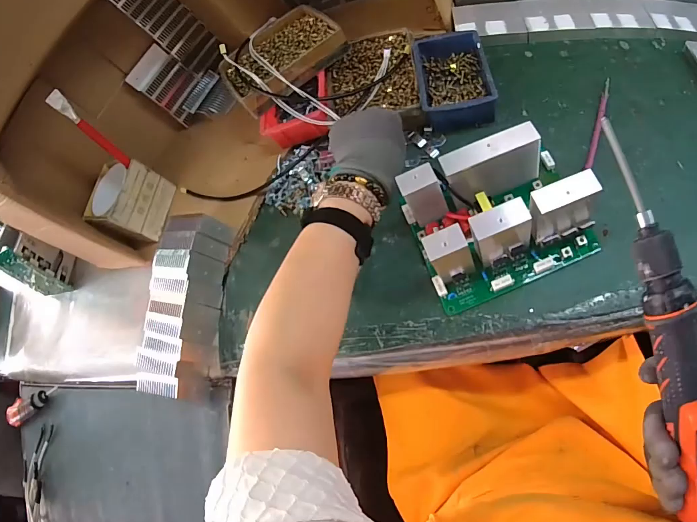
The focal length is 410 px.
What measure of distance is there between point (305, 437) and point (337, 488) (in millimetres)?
65

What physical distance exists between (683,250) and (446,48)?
421 millimetres

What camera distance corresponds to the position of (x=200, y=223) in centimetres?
52.4

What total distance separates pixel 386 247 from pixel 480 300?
12.9cm

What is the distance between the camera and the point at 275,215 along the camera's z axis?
22.36 inches

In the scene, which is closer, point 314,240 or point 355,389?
point 314,240

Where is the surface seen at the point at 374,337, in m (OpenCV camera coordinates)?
(0.029, 0.086, 0.459)

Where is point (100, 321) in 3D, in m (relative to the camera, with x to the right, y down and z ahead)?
(-0.492, 0.107, 0.694)

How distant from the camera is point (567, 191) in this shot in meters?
0.344

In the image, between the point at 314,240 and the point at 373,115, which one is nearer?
the point at 314,240

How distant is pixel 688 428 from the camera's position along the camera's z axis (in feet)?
0.586

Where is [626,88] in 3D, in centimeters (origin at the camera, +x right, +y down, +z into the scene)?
(37.0, -25.0, 43.6)

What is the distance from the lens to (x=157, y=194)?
25.15 inches

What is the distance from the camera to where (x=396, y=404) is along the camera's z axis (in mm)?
545

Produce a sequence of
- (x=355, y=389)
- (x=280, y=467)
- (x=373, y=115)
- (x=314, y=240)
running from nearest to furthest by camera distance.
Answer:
(x=280, y=467), (x=314, y=240), (x=373, y=115), (x=355, y=389)

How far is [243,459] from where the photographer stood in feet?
0.764

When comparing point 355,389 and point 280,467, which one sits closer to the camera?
point 280,467

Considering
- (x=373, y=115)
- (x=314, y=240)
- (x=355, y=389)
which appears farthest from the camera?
(x=355, y=389)

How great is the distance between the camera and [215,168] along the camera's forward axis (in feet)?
2.115

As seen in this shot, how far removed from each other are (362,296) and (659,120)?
1.505ft

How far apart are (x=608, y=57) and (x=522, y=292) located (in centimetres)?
38.7

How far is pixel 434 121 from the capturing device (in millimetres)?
514

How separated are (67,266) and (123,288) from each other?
0.188 m
